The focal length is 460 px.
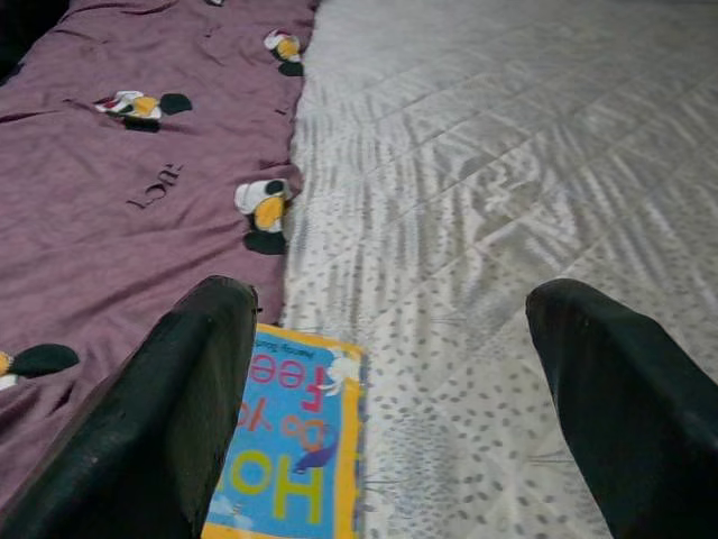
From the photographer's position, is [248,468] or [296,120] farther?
[296,120]

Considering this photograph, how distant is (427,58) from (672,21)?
68.5 cm

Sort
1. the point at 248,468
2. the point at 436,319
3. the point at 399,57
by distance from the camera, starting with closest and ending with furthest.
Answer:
the point at 248,468 < the point at 436,319 < the point at 399,57

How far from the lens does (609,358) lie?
73mm

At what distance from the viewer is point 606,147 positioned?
0.710m

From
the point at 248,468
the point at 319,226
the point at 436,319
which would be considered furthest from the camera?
the point at 319,226

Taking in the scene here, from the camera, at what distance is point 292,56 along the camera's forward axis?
795 millimetres

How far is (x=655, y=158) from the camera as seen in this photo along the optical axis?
0.699 meters

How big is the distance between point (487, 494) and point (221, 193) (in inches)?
16.31

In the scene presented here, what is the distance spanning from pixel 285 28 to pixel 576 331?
93.0 cm

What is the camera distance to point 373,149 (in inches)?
26.23

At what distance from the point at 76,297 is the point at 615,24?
4.059ft

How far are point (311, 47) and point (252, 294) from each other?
35.24 inches

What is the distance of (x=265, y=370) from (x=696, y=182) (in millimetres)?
664

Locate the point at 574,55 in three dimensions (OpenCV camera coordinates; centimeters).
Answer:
(44.4, -43.7, 94.1)

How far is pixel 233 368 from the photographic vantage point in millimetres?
87

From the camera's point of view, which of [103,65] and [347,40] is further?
[347,40]

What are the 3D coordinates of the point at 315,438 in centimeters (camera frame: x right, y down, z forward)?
(-3.5, 13.8, 36.9)

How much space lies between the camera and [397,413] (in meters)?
0.402

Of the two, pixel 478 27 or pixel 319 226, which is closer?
pixel 319 226

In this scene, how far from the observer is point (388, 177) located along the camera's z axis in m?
0.623

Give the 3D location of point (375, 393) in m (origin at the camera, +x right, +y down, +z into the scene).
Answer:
(0.014, 0.114, 0.415)

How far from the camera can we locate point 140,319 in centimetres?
41.0
